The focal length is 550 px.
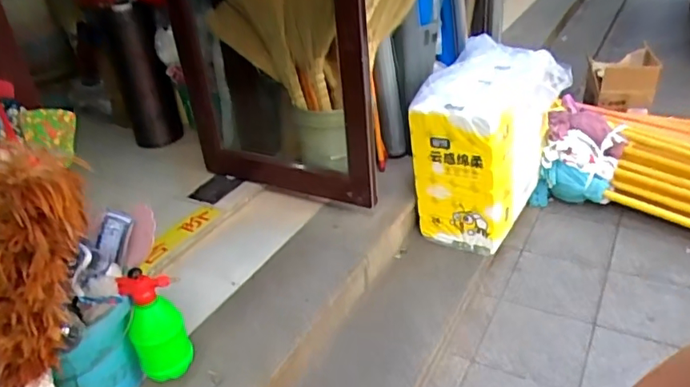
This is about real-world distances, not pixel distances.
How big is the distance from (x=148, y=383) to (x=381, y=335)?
0.71 m

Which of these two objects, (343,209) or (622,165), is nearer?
(343,209)

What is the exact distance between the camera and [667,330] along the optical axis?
1.91 m

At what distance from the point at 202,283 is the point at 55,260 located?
862 mm

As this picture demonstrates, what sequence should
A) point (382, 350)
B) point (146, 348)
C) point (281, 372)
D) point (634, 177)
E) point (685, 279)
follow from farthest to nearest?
point (634, 177), point (685, 279), point (382, 350), point (281, 372), point (146, 348)

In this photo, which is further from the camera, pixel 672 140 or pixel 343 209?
pixel 672 140

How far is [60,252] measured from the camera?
910 mm

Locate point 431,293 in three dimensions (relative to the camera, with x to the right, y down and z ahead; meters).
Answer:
(0.308, 0.360, 1.951)

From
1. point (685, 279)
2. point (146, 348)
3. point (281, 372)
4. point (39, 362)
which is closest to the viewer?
point (39, 362)

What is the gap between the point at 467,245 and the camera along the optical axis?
210.0 cm

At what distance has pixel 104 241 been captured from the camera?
1240mm

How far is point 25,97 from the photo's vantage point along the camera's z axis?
135.2cm

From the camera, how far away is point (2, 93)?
128.8 cm

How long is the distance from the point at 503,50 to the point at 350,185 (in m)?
0.91

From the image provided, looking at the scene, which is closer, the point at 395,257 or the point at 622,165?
the point at 395,257

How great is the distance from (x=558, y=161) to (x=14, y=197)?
2.17 meters

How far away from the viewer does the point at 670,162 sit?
2.36 metres

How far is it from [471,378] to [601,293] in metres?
0.65

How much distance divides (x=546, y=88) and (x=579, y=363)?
1001mm

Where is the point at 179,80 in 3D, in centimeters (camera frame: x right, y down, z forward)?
(-72.6, -49.7, 241.3)

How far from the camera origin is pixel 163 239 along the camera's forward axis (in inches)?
77.21

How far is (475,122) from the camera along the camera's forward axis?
1.86 metres

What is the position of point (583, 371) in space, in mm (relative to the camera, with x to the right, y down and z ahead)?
(754, 562, 1711)
